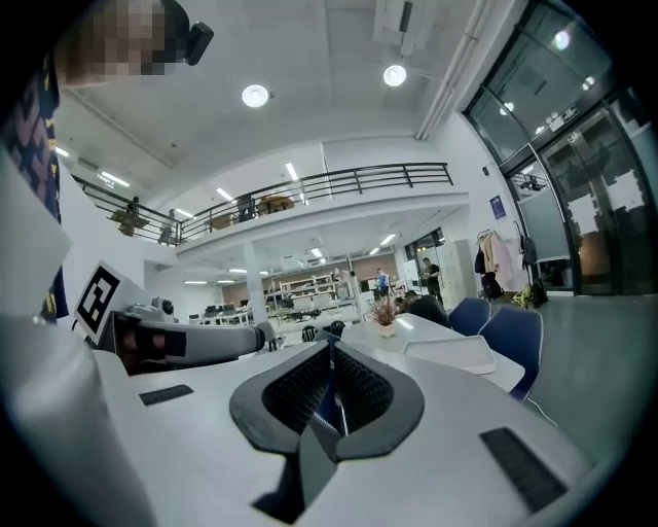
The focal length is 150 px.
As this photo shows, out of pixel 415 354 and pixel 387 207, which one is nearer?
pixel 415 354

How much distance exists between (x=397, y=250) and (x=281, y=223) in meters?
5.704

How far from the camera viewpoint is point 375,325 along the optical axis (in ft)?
3.981

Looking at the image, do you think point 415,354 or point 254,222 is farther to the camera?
point 254,222

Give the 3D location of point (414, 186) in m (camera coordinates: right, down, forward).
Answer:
(2.041, -1.928, 3.255)

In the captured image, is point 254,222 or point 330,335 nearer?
point 330,335

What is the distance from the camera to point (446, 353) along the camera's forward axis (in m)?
0.538

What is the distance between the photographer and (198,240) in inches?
123.73

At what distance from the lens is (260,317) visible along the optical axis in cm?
294.1

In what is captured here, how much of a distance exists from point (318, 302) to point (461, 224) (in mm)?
4195

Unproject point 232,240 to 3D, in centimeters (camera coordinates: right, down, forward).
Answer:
(-220.6, -59.0, 315.2)

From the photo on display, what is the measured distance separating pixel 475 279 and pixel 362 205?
11.321ft

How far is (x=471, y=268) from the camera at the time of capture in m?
3.177

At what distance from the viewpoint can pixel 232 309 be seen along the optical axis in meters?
6.121

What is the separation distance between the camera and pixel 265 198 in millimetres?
3502

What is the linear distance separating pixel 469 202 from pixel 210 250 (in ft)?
21.187

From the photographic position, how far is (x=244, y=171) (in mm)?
4740

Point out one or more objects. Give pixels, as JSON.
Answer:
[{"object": "hairline slit", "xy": [332, 360]}]
